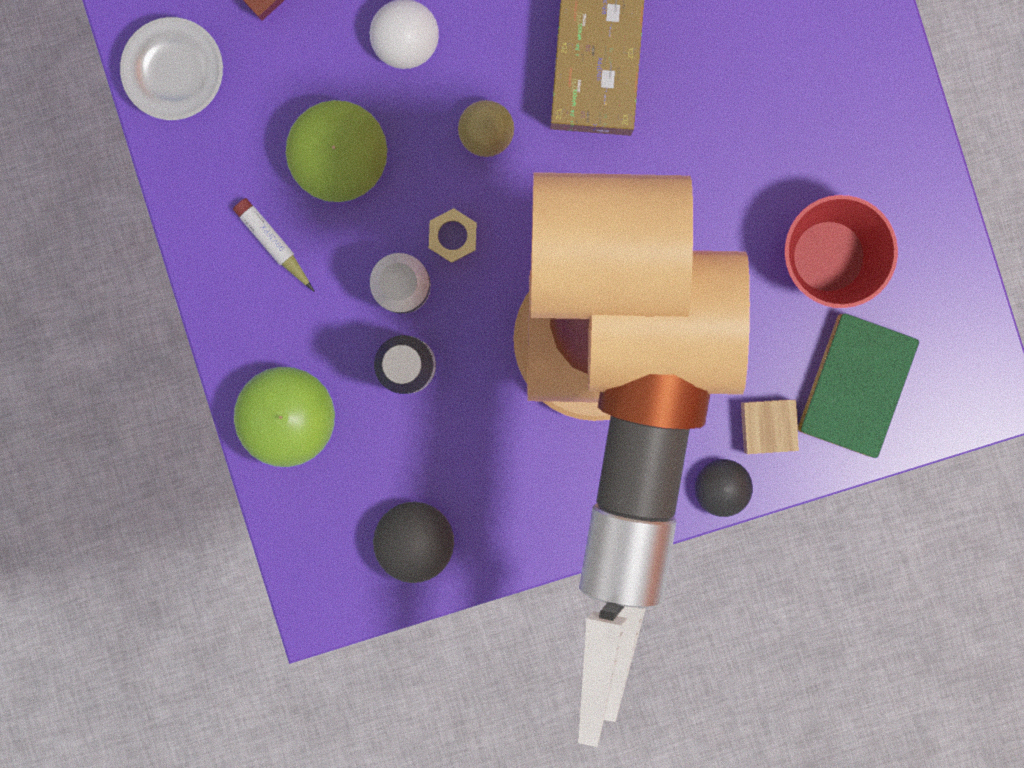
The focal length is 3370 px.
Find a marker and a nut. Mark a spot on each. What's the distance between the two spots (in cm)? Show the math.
Marker: pixel (270, 239), depth ≈ 278.0 cm
Nut: pixel (445, 219), depth ≈ 277.4 cm
Gap across the image ≈ 14.5 cm
Depth gap = 278.0 - 277.4 = 0.6 cm
Straight-line distance = √(gap across the image² + depth gap²) = √(14.5² + 0.6²) = 14.5 cm
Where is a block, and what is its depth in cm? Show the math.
Position in the image: (769, 426)
Edge pixels: (743, 428), (796, 425)
Size in pixels = √((796 - 743)² + (428 - 425)²) = 53 px
Physical size ≈ 4.3 cm
Distance = focal length · physical size / size in pixels = 3370 · 4.3 / 53 = 273.4 cm
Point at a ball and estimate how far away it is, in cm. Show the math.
Position in the image: (404, 34)
Edge pixels: (370, 34), (438, 34)
Size in pixels = 438 - 370 = 68 px
Physical size ≈ 5.5 cm
Distance = focal length · physical size / size in pixels = 3370 · 5.5 / 68 = 272.6 cm
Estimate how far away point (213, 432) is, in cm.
373.9
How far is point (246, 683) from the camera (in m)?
3.739
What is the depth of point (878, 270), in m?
2.726
